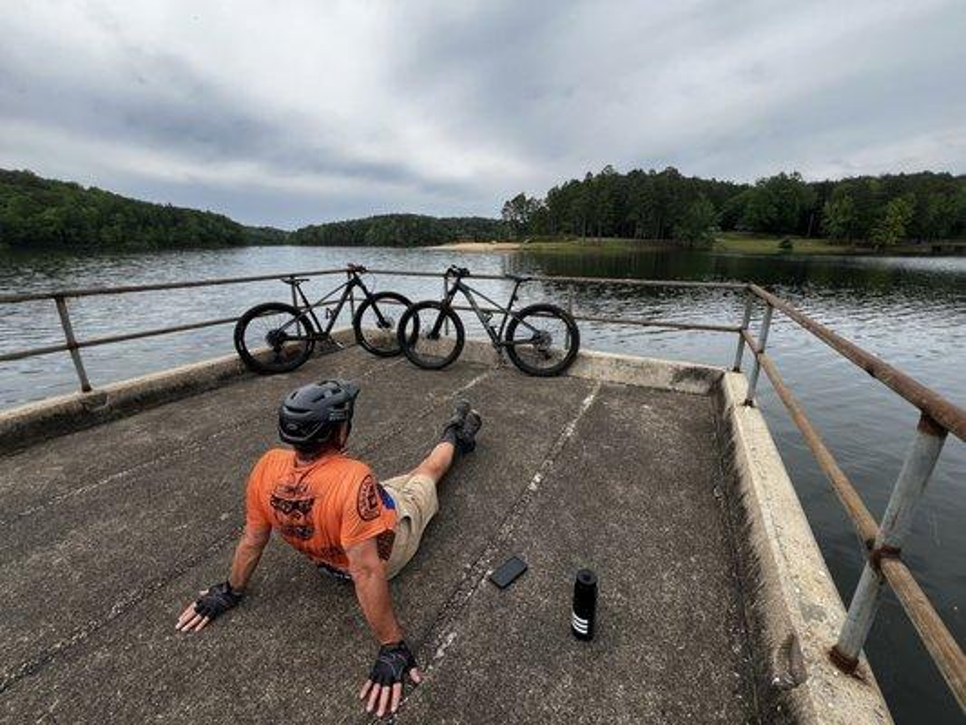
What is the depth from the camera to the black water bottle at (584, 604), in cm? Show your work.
Edge pixels: (587, 568), (580, 640)
True size across the view ≈ 34.0 cm
Size in pixels = sqrt((587 - 580)^2 + (640 - 568)^2) = 72 px
Focal length ≈ 460 px
Depth = focal length * true size / size in pixels = 460 * 34.0 / 72 = 217.2 cm
